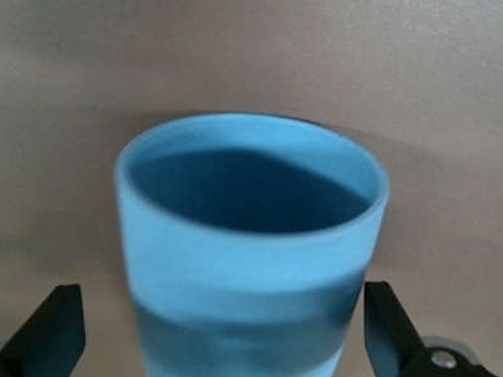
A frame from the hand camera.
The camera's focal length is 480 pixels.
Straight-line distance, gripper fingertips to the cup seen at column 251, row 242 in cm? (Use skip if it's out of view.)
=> 5.8 cm.
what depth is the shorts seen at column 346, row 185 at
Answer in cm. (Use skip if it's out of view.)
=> skip
